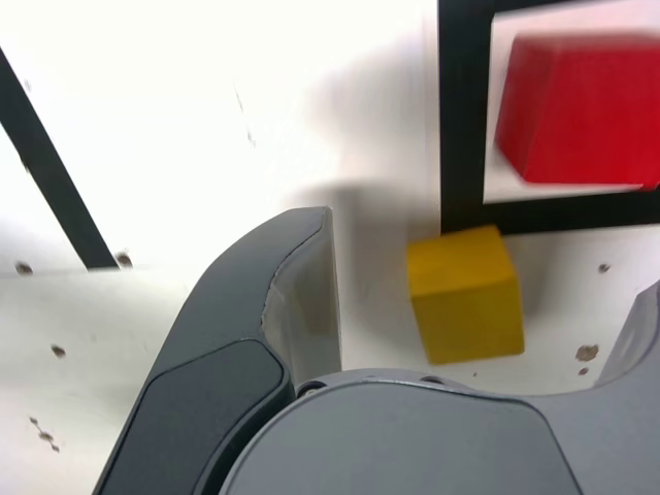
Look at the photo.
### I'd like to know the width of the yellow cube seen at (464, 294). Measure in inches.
1.6 inches

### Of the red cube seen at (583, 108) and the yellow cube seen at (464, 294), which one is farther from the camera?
The yellow cube

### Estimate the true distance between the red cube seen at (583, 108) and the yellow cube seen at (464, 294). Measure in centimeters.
7.3 centimeters

